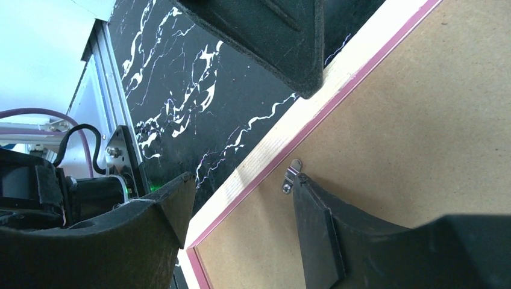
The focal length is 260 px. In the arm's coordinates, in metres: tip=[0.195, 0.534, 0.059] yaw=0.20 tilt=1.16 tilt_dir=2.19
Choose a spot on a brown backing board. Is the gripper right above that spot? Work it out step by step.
Brown backing board: pixel (407, 152)
Spot straight below the gripper: (271, 177)
Gap right in the picture ≈ 0.079 m
Gap up in the picture ≈ 0.012 m
Picture right, in the arm's axes = (cos(yaw), sin(yaw)) = (cos(0.20), sin(0.20)) = (0.980, 0.199)
Picture up, in the arm's axes = (-sin(yaw), cos(yaw)) = (-0.199, 0.980)
Move = gap right × picture right + gap up × picture up = 0.079 × (0.980, 0.199) + 0.012 × (-0.199, 0.980) = (0.075, 0.027) m
Target = tip + move = (0.195, 0.534) + (0.075, 0.027) = (0.270, 0.561) m
Distance to move = √(0.075² + 0.027²) = 0.080 m
Lined up (within 0.02 m)? 0.080 ≥ 0.02, so no
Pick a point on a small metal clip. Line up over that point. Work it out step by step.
Small metal clip: pixel (297, 162)
Spot straight below the gripper: (271, 177)
Gap right in the picture ≈ 0.021 m
Gap up in the picture ≈ 0.009 m
Picture right, in the arm's axes = (cos(yaw), sin(yaw)) = (cos(0.20), sin(0.20)) = (0.980, 0.199)
Picture up, in the arm's axes = (-sin(yaw), cos(yaw)) = (-0.199, 0.980)
Move = gap right × picture right + gap up × picture up = 0.021 × (0.980, 0.199) + 0.009 × (-0.199, 0.980) = (0.019, 0.013) m
Target = tip + move = (0.195, 0.534) + (0.019, 0.013) = (0.214, 0.547) m
Distance to move = √(0.019² + 0.013²) = 0.023 m
Lined up before moving (within 0.02 m)? 0.023 ≥ 0.02, so no
